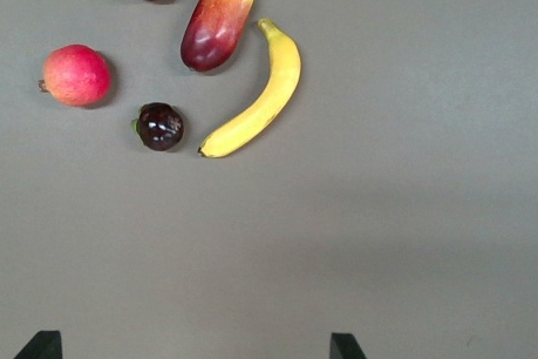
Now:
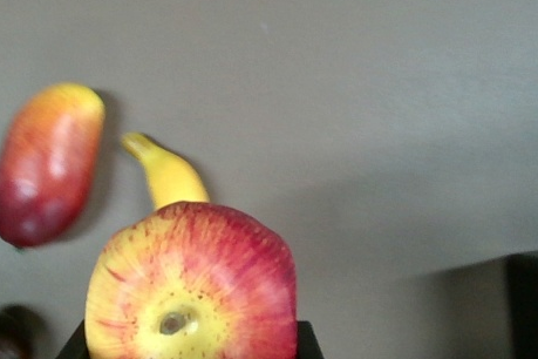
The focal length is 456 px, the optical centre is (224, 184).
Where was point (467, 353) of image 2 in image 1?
[425, 191]
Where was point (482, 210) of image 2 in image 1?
[456, 109]
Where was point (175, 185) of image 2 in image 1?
[286, 52]
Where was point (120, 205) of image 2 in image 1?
[246, 61]
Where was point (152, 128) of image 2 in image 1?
[275, 19]
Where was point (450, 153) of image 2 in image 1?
[446, 71]
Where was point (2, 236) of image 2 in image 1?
[184, 60]
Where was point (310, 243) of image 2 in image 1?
[351, 106]
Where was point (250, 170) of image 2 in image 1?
[326, 56]
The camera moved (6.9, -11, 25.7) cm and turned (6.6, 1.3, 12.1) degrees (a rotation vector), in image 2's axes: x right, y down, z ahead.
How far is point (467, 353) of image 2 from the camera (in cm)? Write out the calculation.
In image 1: (425, 191)
Lens distortion: small
Without the rotation = (425, 191) rotated by (-6.6, -1.3, -12.1) degrees = (416, 202)
Parallax in y = 202 - 353 = -151 px
Pixels from centre = 202 - 184 = 18 px
Depth = (focal length * move down - pixels from centre * move ahead) / parallax = (456 * (-11) - 18 * 25.7) / (-151) = (-5016 - 462.6) / (-151) = -5478.6 / (-151) = 36.3 cm
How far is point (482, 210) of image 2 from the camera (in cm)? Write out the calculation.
In image 1: (456, 109)
Lens distortion: small
Without the rotation = (456, 109) rotated by (-6.6, -1.3, -12.1) degrees = (424, 118)
Parallax in y = 118 - 210 = -92 px
Pixels from centre = 118 - 184 = -66 px
Depth = (focal length * move down - pixels from centre * move ahead) / parallax = (456 * (-11) - (-66) * 25.7) / (-92) = (-5016 - (-1696.2)) / (-92) = -3319.8 / (-92) = 36.1 cm
